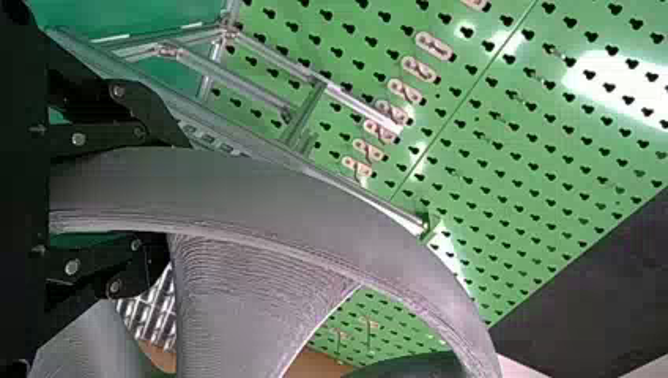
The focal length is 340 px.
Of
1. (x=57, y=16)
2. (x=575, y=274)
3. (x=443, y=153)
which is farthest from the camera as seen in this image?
(x=575, y=274)

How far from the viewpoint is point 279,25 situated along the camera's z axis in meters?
0.667

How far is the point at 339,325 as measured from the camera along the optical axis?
1087 mm

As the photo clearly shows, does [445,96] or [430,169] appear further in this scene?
[430,169]

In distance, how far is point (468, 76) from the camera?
2.218ft

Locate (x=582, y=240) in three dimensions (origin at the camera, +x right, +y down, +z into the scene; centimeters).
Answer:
(61.6, 12.0, 83.4)

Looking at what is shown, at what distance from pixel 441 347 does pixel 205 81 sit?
103.3 cm

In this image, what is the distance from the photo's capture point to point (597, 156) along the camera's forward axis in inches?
28.67

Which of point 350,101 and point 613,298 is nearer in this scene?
point 350,101

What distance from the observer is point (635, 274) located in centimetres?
95.8

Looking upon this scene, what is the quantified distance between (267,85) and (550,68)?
0.568 meters

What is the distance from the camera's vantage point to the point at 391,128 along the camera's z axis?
722mm

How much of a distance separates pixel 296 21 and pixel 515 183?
597 mm

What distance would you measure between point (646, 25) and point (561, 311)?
82.9 cm

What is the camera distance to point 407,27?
25.73 inches

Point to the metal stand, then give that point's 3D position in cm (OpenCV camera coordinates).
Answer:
(259, 90), at (-10.7, -14.7, 49.3)

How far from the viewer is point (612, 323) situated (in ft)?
3.499

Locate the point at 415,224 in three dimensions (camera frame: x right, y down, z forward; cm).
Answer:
(8.7, 3.5, 36.3)
